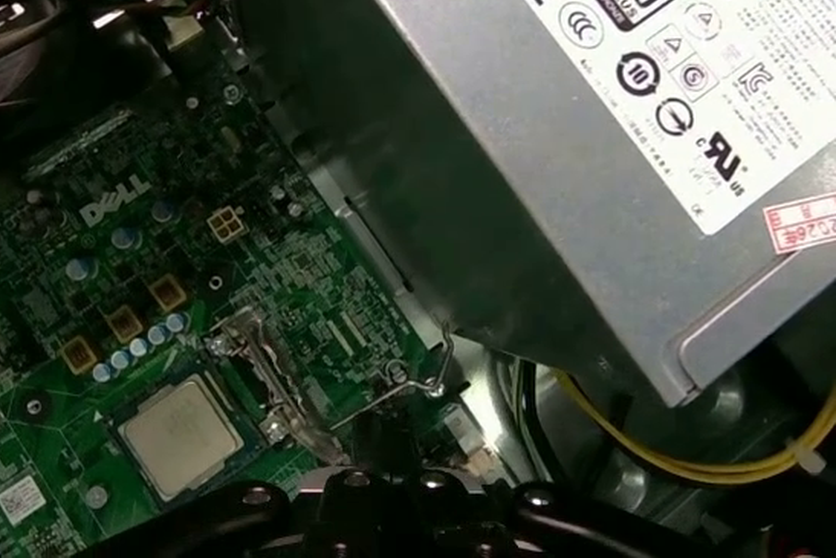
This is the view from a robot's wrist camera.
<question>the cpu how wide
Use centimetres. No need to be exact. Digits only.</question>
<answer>3</answer>
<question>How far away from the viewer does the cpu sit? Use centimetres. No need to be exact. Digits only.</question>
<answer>20</answer>
